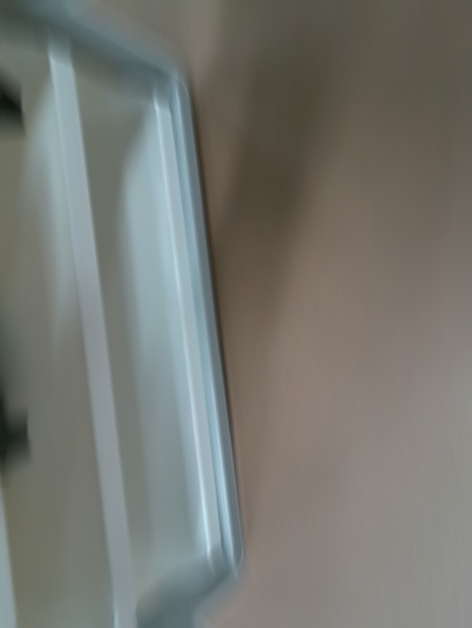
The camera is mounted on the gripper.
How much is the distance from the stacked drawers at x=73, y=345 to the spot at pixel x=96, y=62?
The distance is about 13.3 centimetres.

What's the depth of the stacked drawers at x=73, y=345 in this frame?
Estimated at 21.2 centimetres.

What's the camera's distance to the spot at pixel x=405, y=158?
Roughly 22.5 centimetres from the viewpoint.

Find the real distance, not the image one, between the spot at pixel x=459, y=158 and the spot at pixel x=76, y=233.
16.1 centimetres or so.

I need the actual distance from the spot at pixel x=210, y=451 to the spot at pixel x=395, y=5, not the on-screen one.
~22.8 centimetres

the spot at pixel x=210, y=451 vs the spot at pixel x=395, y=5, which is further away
The spot at pixel x=210, y=451 is the more distant one.

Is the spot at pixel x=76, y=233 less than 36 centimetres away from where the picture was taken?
Yep

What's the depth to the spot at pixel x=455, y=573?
The depth is 22.1 centimetres.

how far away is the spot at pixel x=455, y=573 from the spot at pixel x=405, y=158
About 17.8 centimetres apart.

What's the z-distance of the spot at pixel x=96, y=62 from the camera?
The spot at pixel x=96, y=62 sits about 23.6 centimetres away.

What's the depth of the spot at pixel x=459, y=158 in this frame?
Close to 21.4 centimetres.

